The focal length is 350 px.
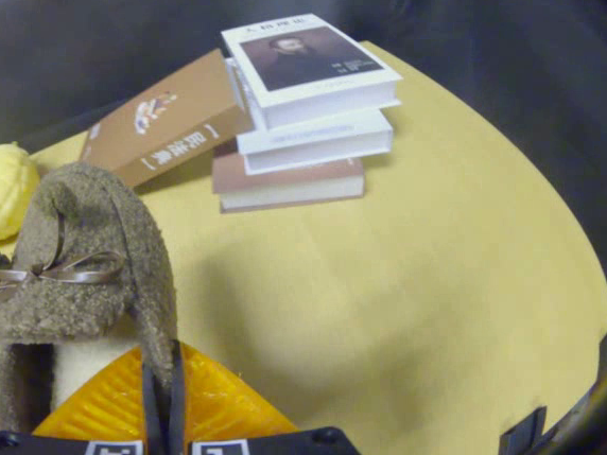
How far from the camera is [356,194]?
1.314ft

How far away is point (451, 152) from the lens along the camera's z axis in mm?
446

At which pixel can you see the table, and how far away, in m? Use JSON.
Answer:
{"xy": [435, 296], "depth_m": 0.340}

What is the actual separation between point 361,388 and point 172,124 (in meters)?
0.377

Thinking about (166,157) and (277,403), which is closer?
(277,403)

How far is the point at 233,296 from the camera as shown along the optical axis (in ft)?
1.116

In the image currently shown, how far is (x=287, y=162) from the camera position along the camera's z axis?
1.245 ft

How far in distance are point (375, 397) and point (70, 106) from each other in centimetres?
79.0

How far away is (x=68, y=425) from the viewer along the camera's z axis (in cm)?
6.8

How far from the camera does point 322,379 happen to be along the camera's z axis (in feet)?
0.971

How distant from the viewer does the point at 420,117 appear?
484 millimetres

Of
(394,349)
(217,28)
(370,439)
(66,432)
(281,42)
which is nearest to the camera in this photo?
(66,432)

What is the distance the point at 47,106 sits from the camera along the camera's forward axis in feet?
1.796

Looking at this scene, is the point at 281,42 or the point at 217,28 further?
the point at 217,28

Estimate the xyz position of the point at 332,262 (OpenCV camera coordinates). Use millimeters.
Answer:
(32, 41, 362)

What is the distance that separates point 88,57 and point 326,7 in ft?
1.676

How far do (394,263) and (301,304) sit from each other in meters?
0.109

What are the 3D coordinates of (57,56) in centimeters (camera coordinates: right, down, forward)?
(-44.2, -39.5, 47.6)
